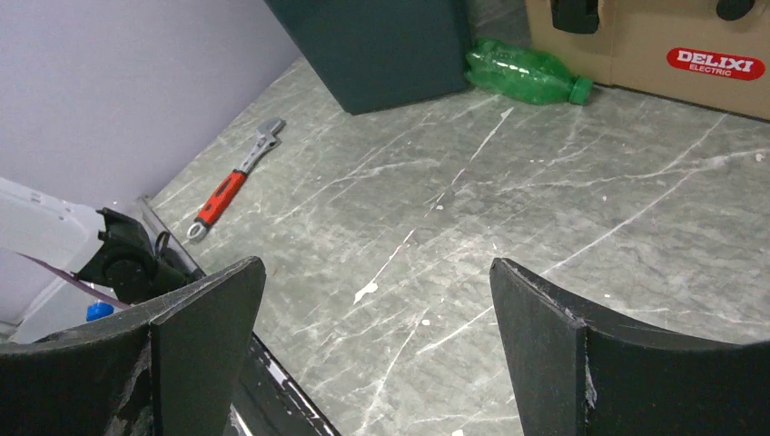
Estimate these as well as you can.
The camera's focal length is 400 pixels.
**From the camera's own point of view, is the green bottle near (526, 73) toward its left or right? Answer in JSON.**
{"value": "right"}

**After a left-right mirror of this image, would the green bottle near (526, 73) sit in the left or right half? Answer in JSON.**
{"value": "left"}

